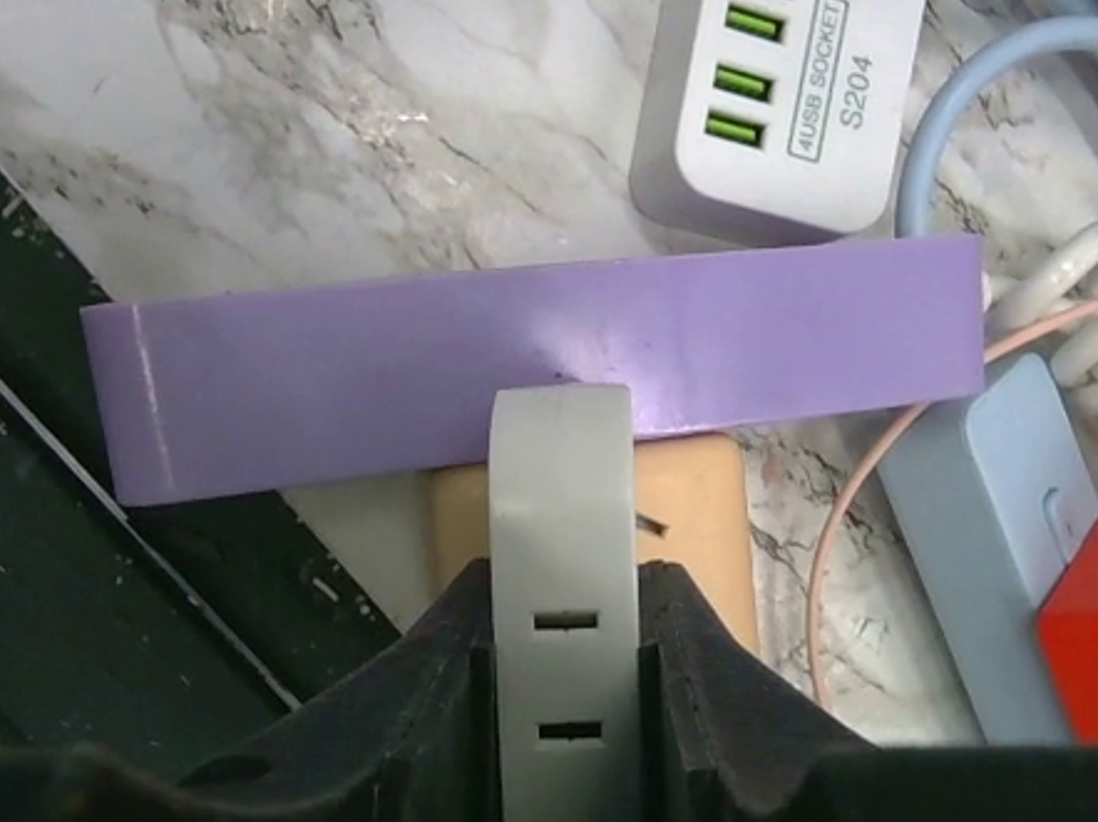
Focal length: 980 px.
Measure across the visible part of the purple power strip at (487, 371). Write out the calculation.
Actual size ~ 15.1 cm
Edge pixels: (101, 407), (979, 326)
Size in the image = sqrt((979 - 101)**2 + (407 - 326)**2) = 882 px
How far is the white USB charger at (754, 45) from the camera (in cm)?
21.1
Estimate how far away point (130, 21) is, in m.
0.194
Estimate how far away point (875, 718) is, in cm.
24.8
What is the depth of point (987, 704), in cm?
23.0
